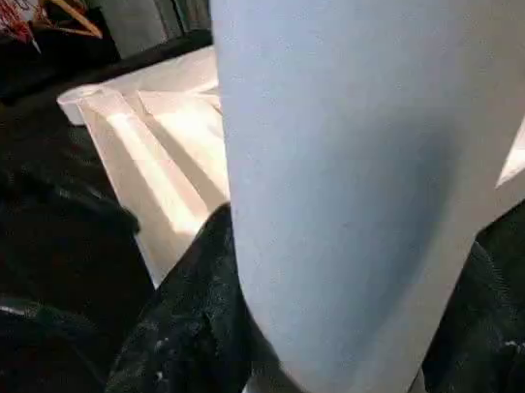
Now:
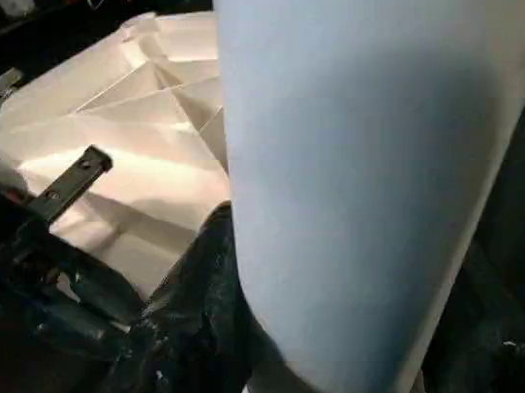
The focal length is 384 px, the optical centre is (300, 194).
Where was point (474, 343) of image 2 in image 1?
on the gripper
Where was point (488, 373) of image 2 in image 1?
on the gripper
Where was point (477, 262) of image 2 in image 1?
on the gripper
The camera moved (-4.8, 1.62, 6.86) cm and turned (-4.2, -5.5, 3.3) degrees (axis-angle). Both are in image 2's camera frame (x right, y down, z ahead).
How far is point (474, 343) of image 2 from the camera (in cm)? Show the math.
Match in image 1: it moves with the camera, so can't triangulate
Depth ~ 6.7 cm
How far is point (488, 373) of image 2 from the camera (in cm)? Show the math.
Match in image 1: it moves with the camera, so can't triangulate
Depth ~ 6.4 cm
